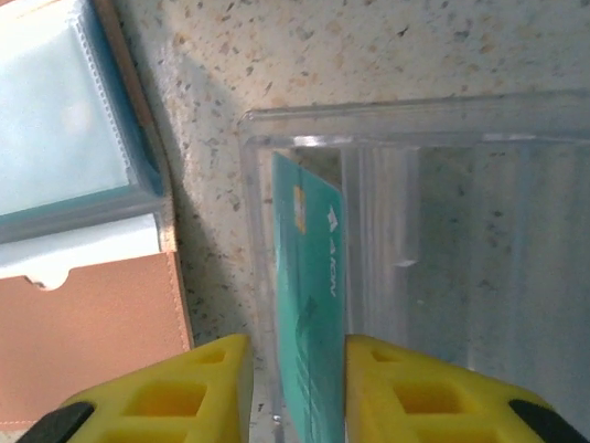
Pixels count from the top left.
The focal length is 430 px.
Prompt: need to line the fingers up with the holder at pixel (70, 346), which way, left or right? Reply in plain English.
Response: Relative to my fingers, the holder at pixel (70, 346) is on my left.

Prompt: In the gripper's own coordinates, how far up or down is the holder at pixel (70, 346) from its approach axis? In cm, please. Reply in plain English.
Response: The gripper's vertical error to the holder at pixel (70, 346), expressed in its own frame, is 4.4 cm down.

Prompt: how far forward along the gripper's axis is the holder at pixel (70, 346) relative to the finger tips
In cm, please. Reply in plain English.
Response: Only counting the approach direction, the holder at pixel (70, 346) is forward of the fingertip plane by 4.5 cm.

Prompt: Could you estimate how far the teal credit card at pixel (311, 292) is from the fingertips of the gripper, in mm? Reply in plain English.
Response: Measured from the fingertips, the teal credit card at pixel (311, 292) is 15 mm away.

